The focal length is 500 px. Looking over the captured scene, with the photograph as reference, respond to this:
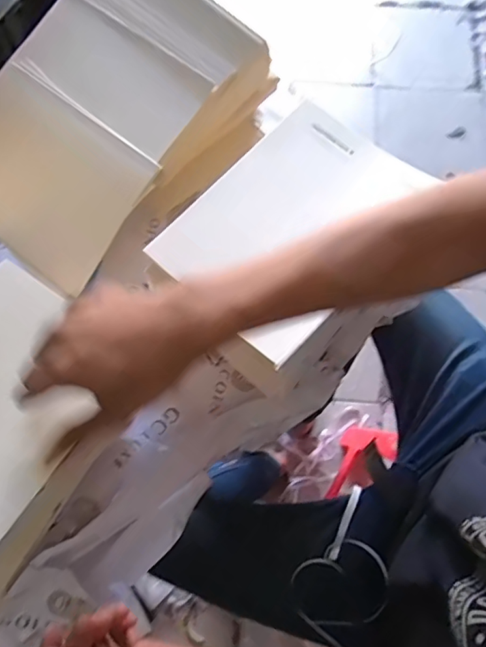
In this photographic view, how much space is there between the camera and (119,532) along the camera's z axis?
47.4 cm

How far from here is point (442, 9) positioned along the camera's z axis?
1.596m

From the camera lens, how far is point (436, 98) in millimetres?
1491

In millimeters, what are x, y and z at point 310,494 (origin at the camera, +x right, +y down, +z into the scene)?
(148, 383, 1112)

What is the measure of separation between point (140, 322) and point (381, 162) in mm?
285

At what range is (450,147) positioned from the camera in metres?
1.481

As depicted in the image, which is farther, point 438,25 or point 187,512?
point 438,25

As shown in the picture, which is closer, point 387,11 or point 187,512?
point 187,512

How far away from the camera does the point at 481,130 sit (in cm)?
150.1

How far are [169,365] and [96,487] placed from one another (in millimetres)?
231

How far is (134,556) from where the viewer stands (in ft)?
1.542

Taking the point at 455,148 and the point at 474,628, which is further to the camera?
the point at 455,148

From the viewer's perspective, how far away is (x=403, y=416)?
68.4cm

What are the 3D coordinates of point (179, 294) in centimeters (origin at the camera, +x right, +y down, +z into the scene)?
(-4.1, -1.8, 32.0)

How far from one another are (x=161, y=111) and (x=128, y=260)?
0.526 feet

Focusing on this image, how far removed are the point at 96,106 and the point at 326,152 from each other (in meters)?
0.251

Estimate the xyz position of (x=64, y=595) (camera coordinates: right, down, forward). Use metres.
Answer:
(-0.166, 0.254, 0.448)

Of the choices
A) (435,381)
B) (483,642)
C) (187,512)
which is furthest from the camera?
(435,381)

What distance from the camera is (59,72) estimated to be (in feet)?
1.767

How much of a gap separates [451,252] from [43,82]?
1.514 ft

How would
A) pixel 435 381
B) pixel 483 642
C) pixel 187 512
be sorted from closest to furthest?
1. pixel 483 642
2. pixel 187 512
3. pixel 435 381

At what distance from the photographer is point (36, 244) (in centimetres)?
54.6

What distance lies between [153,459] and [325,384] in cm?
19.2
